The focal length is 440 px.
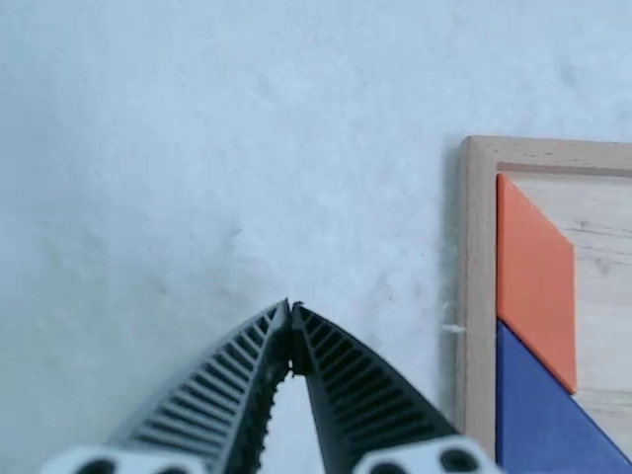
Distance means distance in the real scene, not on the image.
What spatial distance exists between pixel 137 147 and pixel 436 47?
115 millimetres

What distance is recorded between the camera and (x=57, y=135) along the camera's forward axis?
160 mm

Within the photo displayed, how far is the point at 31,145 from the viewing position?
0.159 meters

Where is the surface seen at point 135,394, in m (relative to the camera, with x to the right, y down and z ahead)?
(-0.059, 0.050, 0.146)

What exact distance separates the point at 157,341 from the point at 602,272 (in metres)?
0.153

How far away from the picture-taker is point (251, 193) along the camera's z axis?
15.7 cm

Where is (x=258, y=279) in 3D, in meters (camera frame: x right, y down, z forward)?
(-0.020, 0.014, 0.153)

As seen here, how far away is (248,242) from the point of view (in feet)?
0.507

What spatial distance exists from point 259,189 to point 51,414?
100 millimetres

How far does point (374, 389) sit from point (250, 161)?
0.314 ft

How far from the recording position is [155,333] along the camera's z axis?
0.149 m

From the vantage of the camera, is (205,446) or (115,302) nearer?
(205,446)

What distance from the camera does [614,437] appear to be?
14.5 centimetres

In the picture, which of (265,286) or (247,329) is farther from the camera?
(265,286)

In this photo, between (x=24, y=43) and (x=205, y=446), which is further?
(x=24, y=43)

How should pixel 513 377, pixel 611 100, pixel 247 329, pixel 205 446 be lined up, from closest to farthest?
pixel 205 446 → pixel 247 329 → pixel 513 377 → pixel 611 100

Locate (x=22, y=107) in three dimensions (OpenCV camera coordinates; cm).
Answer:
(-10.6, -4.8, 16.1)

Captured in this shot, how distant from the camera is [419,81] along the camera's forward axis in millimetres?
165

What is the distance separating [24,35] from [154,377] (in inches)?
5.32

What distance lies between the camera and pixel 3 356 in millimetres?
147

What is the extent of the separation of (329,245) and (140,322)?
68mm

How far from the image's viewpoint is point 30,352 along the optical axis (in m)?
0.148

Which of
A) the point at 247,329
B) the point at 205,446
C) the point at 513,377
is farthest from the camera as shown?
the point at 513,377
